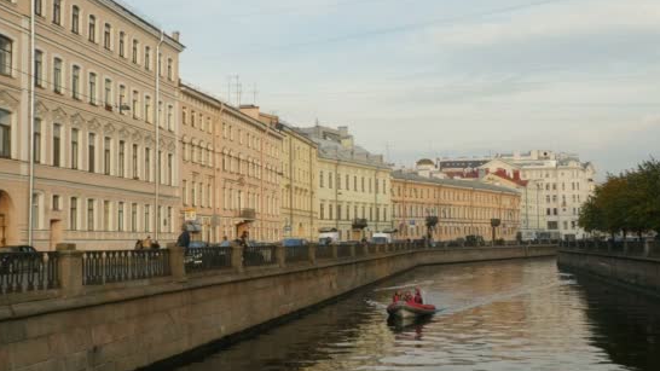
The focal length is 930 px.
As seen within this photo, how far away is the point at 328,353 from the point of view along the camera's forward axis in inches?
1158

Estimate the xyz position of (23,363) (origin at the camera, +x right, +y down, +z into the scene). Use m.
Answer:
(-5.72, 3.32, 17.33)

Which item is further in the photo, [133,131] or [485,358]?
[133,131]

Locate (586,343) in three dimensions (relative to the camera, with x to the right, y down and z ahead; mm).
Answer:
(8834, 5447, 32198)

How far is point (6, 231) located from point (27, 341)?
77.8 feet

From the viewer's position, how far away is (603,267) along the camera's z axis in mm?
71235

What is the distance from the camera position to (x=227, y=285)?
31204 millimetres

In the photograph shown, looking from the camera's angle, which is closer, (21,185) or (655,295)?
(21,185)

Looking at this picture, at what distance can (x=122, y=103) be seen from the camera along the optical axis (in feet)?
175

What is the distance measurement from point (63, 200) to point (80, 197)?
2.03m

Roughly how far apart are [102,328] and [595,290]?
44.8m

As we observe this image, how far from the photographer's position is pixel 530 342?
107ft

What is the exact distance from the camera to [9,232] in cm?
3989

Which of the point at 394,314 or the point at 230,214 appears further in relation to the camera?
the point at 230,214

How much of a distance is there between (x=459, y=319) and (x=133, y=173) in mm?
22288

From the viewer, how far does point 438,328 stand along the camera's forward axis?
125 ft

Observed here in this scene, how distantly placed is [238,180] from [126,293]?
176 feet

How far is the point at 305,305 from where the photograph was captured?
4263cm

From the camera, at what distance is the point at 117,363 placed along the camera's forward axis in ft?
70.9

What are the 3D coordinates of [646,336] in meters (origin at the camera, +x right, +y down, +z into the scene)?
(11.37, 5.44, 33.70)

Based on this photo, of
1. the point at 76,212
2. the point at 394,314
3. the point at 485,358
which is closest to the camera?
the point at 485,358

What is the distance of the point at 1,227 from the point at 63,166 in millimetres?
6192

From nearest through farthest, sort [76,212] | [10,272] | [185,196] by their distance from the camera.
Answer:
[10,272] → [76,212] → [185,196]
